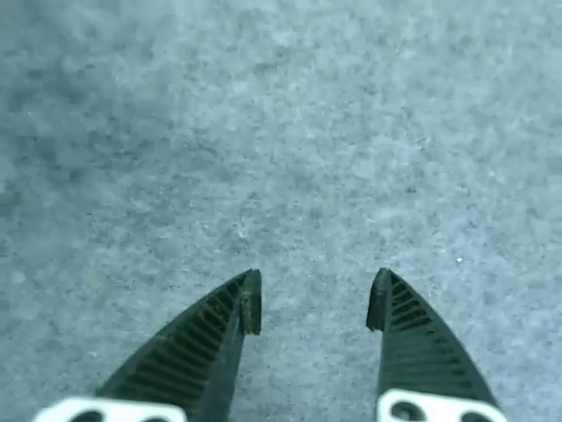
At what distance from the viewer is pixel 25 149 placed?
0.433ft

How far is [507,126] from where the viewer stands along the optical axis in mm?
148

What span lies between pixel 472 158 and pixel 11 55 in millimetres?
162

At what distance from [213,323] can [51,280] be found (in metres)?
0.075

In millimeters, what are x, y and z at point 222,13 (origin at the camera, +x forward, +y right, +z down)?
(132, -22, -66)

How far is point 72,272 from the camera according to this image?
0.457ft

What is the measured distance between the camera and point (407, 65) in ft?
0.463

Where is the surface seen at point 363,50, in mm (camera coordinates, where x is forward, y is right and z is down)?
(139, 25, -56)

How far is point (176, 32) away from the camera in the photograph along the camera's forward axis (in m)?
0.131

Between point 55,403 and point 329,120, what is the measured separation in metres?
0.144

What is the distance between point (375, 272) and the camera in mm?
151

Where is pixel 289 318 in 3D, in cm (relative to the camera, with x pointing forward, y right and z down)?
(15.0, 0.0, 4.0)

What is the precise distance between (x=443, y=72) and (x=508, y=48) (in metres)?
0.026

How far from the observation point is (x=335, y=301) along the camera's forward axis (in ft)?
0.495

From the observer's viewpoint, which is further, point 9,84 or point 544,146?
point 544,146

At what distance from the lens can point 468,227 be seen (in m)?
0.152

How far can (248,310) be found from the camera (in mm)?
111

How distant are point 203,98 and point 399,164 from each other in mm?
74

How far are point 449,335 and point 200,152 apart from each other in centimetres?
9.5
